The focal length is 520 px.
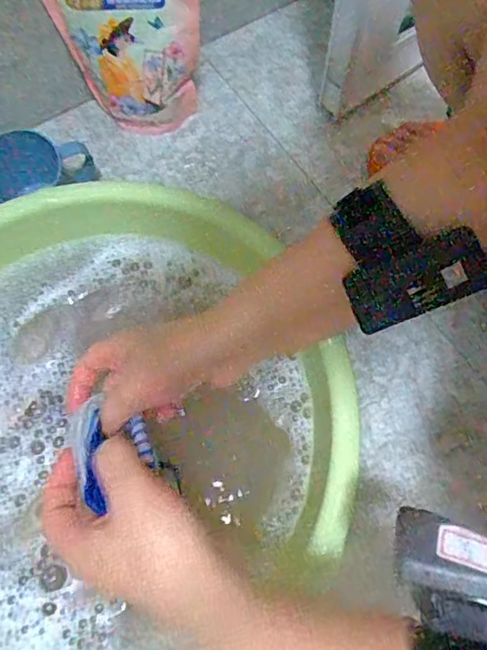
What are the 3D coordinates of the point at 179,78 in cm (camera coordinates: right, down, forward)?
(-6.7, -25.5, 50.9)

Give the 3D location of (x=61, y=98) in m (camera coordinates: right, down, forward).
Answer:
(-0.206, -0.257, 0.566)

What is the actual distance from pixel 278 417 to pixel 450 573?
0.631 feet

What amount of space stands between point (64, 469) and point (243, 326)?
5.30 inches

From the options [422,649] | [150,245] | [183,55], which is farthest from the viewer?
[183,55]

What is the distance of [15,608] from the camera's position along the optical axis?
14.73 inches

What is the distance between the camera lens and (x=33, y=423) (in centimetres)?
40.8

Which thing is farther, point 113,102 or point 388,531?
point 113,102

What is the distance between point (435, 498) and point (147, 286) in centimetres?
30.4

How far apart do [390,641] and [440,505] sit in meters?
0.261

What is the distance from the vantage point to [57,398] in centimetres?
41.3

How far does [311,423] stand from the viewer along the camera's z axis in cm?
40.6

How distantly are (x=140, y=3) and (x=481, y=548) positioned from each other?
47.8cm

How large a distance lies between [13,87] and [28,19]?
8.3 centimetres

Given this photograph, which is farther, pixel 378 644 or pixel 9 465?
pixel 9 465

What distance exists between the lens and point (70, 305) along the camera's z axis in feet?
1.422

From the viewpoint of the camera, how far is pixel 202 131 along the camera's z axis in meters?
0.568

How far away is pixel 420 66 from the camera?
21.90 inches

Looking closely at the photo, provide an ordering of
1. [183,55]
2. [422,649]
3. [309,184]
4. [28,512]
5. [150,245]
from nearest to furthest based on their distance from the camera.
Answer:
[422,649] < [28,512] < [150,245] < [183,55] < [309,184]

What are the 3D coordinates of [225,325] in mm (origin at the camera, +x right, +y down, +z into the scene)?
(-10, -1, 309)

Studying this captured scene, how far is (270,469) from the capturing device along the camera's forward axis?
404mm

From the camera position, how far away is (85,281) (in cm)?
44.2

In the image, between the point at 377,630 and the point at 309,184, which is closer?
the point at 377,630
